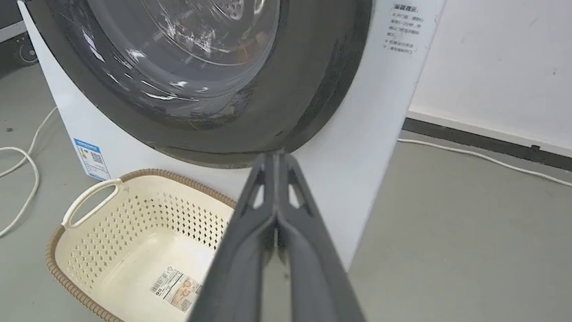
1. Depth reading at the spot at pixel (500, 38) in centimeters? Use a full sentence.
The photo places the spot at pixel (500, 38) at a depth of 77.7 centimeters.
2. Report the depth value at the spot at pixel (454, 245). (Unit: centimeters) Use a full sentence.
Seen from the camera, the spot at pixel (454, 245) lies at a depth of 72.6 centimeters.
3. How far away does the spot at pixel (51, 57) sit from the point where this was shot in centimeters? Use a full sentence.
The distance between the lens and the spot at pixel (51, 57) is 54.2 centimeters.
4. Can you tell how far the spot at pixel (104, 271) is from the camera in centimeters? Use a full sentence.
The range from the camera to the spot at pixel (104, 271) is 59.7 centimeters.
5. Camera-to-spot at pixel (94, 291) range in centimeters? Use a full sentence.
Along the camera's viewing axis, the spot at pixel (94, 291) is 56.7 centimeters out.
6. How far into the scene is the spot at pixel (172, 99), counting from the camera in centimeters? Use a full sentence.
From the look of it, the spot at pixel (172, 99) is 48.1 centimeters from the camera.
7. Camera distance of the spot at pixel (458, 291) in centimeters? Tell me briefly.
The depth of the spot at pixel (458, 291) is 65.1 centimeters.
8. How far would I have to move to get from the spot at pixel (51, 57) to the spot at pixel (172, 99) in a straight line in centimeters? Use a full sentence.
As the crow flies, the spot at pixel (51, 57) to the spot at pixel (172, 99) is 26.0 centimeters.
